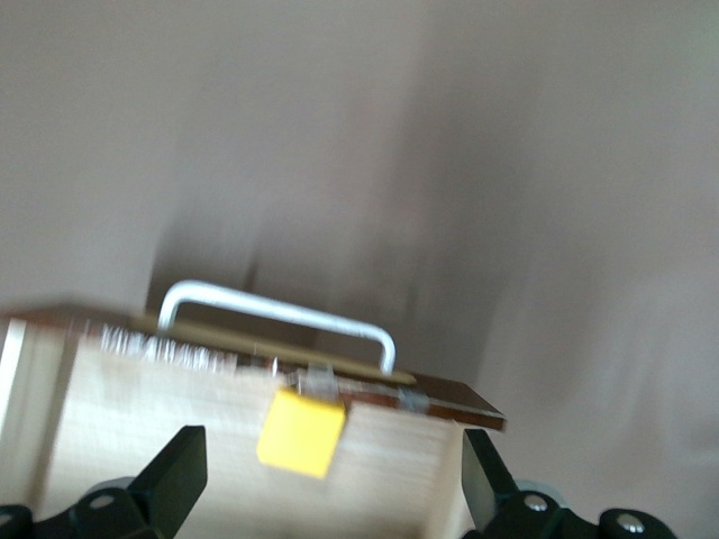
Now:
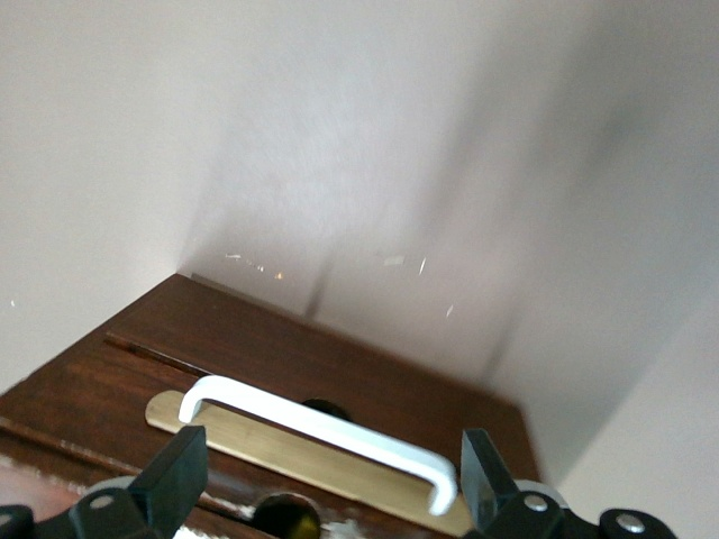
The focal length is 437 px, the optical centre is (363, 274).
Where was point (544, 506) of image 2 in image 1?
on the gripper
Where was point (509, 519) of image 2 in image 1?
on the gripper
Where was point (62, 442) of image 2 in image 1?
out of view
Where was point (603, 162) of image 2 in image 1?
[414, 273]
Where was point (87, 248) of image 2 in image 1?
out of view
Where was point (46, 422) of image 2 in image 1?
out of view
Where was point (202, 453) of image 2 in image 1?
on the gripper
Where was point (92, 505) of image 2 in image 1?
on the gripper
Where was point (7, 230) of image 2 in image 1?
out of view
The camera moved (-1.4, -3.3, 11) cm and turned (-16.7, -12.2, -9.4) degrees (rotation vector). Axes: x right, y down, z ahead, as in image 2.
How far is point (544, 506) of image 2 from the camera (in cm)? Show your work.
In image 1: it moves with the camera, so can't triangulate
Estimated depth ~ 10.1 cm
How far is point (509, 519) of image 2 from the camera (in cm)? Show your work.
In image 1: it moves with the camera, so can't triangulate
Estimated depth ~ 9.8 cm
